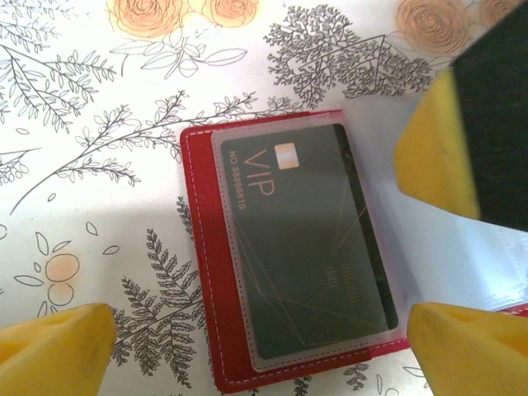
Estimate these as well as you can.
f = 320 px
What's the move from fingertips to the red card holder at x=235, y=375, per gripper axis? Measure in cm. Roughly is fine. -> 1cm left / 4cm down / 1cm forward.
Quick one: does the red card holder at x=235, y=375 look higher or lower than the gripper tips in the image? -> Lower.
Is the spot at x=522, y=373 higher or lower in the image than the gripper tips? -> Lower.
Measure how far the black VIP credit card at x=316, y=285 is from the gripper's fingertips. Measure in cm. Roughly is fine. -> Around 3cm.
